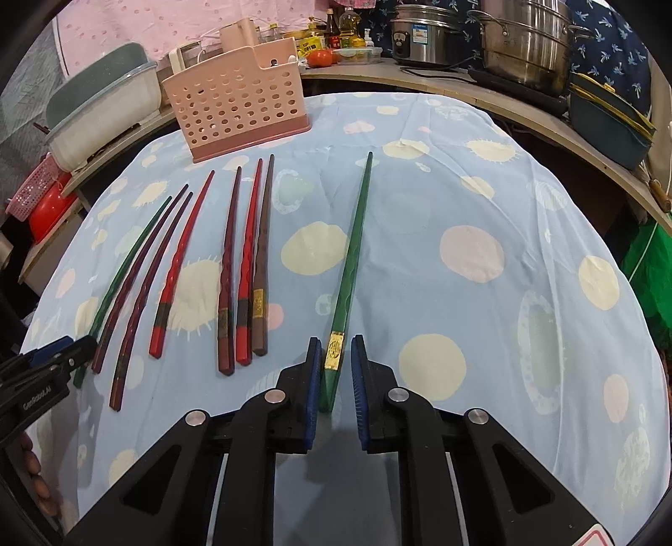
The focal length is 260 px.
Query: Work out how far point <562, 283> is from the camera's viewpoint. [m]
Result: 0.129 meters.
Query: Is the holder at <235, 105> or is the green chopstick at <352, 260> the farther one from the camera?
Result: The holder.
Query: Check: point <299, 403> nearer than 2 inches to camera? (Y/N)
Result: N.
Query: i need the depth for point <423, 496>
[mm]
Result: 39 millimeters.
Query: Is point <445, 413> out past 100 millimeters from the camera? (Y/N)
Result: N.
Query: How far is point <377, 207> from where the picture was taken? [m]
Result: 0.195 meters.
